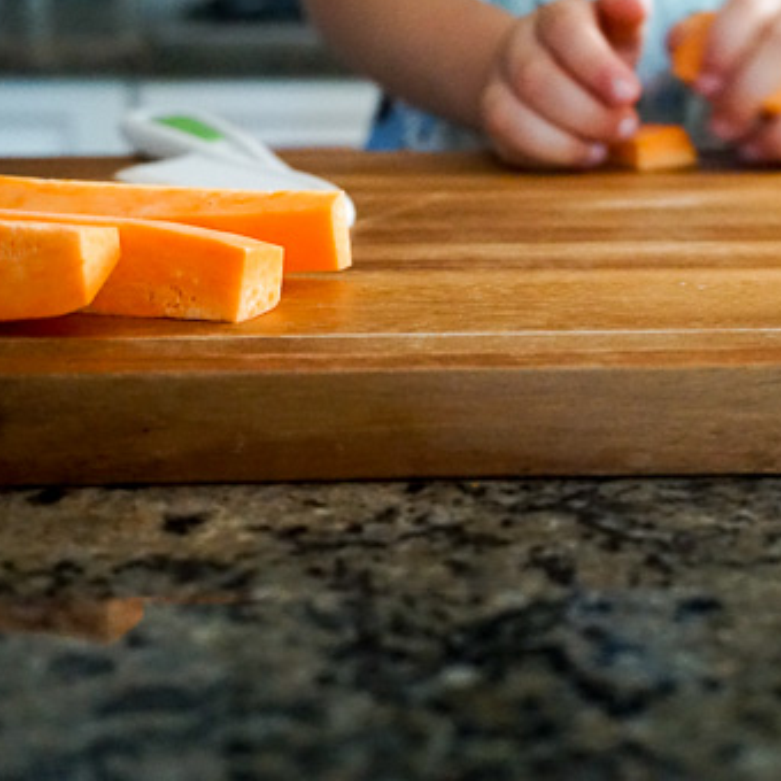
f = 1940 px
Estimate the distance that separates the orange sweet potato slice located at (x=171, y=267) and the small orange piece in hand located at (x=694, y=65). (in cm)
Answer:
About 25.2 cm.
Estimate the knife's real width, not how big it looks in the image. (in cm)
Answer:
2.4 cm or so.
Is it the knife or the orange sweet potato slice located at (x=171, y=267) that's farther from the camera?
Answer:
The knife is further away.
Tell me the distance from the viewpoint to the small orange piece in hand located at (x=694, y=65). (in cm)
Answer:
67.4 cm from the camera.
